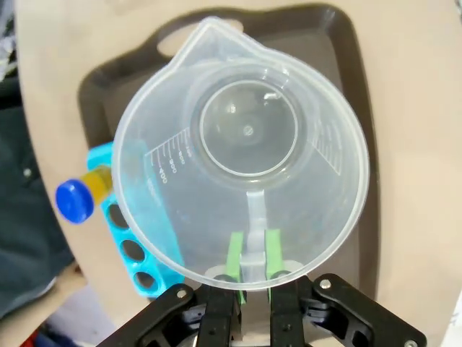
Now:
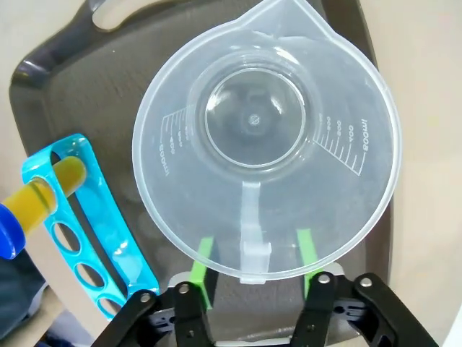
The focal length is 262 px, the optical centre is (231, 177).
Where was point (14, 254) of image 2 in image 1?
[81, 220]
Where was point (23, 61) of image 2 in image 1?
[95, 69]
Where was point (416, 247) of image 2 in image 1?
[405, 261]
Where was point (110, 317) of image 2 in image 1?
[138, 291]
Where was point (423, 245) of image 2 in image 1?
[412, 260]
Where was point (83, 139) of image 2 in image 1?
[139, 141]
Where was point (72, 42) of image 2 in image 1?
[138, 61]
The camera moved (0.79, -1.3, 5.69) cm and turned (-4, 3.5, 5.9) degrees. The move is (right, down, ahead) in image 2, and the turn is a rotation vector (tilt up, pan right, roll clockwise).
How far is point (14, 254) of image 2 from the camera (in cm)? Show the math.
Match in image 1: (81, 220)
Lens distortion: too large to triangulate
Depth by eye ~ 10.9 cm
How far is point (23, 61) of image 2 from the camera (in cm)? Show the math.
Match in image 1: (95, 69)
Lens distortion: too large to triangulate
Depth by eye ~ 15.3 cm
